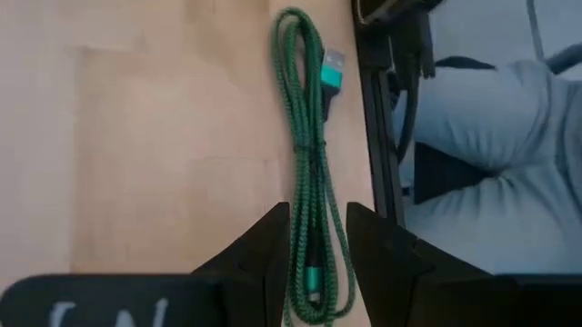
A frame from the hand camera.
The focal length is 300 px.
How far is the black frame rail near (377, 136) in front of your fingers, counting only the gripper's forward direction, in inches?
Approx. 3.1 inches.
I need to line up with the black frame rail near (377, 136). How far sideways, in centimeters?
Right 4.1 centimeters.
